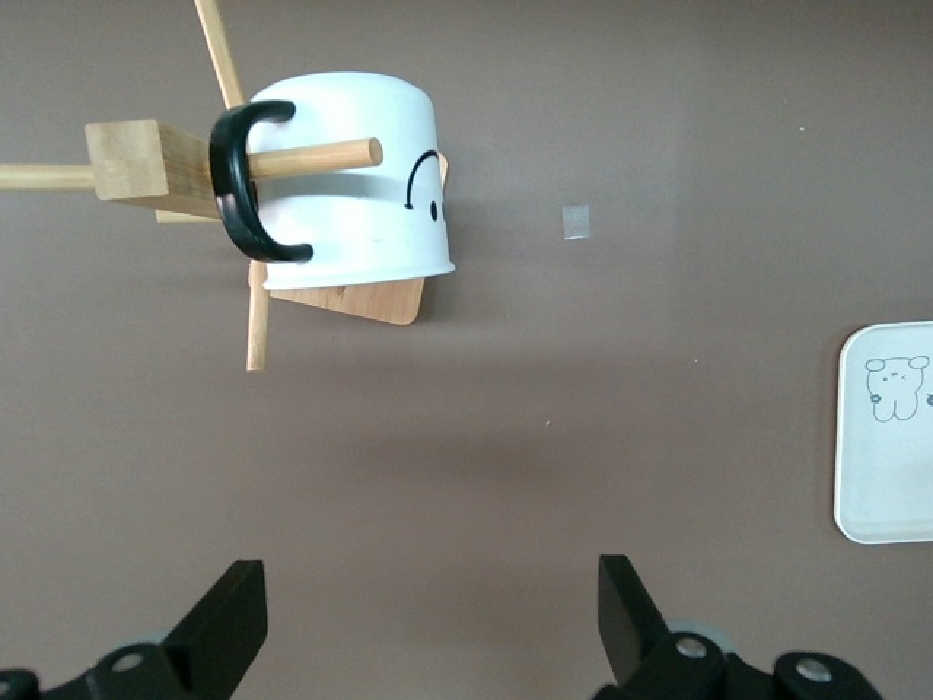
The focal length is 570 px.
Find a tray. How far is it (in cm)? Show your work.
Location: (885, 371)
Opposite edges: (883, 324), (883, 543)
Size in pixels = 543 - 324 = 219 px
Physical size ≈ 21.9 cm
Depth = focal length * physical size / size in pixels = 570 * 21.9 / 219 = 57.0 cm
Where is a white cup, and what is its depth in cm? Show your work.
Location: (373, 226)
Opposite edges: (314, 75), (340, 285)
Size in pixels = sqrt((340 - 314)^2 + (285 - 75)^2) = 212 px
Physical size ≈ 8.6 cm
Depth = focal length * physical size / size in pixels = 570 * 8.6 / 212 = 23.1 cm
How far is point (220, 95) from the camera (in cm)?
50.5
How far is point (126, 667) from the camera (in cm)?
10.1
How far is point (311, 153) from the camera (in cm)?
19.9
